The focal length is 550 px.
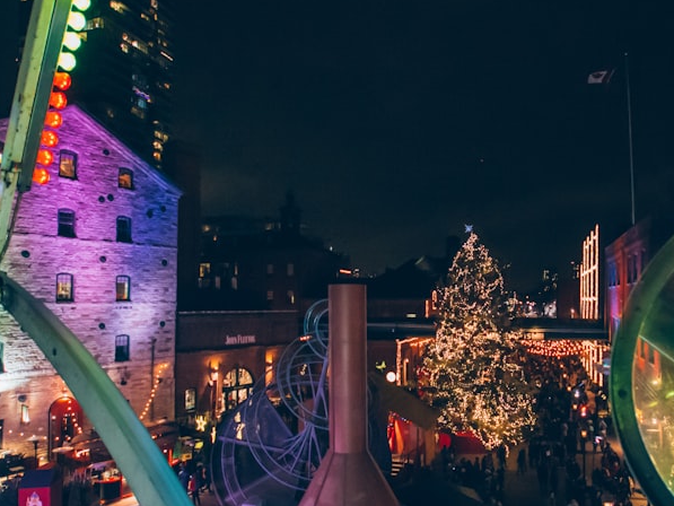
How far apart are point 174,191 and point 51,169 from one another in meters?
6.61

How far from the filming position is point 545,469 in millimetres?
18029

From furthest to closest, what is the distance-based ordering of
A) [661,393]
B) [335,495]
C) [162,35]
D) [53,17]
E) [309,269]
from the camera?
1. [162,35]
2. [309,269]
3. [335,495]
4. [53,17]
5. [661,393]

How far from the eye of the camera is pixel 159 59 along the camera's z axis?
8577cm

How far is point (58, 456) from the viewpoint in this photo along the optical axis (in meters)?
22.7

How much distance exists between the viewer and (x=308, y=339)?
16003 millimetres

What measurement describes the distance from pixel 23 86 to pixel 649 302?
143 inches

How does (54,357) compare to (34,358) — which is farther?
(34,358)

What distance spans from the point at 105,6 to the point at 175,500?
82.2m

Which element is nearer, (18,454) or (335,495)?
(335,495)

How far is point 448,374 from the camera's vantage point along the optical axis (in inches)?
923

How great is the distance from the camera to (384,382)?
19.6 m

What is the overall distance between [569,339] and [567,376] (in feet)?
40.1

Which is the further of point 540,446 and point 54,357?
point 540,446

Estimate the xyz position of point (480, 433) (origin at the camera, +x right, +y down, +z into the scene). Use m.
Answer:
(5.87, 7.36, 21.55)

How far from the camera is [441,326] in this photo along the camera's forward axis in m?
24.6

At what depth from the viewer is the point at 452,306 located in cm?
2492

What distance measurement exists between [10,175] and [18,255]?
2367 centimetres

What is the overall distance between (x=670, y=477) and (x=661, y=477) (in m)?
0.06

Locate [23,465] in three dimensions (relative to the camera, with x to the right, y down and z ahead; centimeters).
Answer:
(-1207, 840, 2315)

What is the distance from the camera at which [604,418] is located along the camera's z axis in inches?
930

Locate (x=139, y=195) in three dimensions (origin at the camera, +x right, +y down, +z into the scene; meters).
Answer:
(-9.78, -2.78, 30.14)

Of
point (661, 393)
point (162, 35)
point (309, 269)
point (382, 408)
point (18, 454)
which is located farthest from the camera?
point (162, 35)
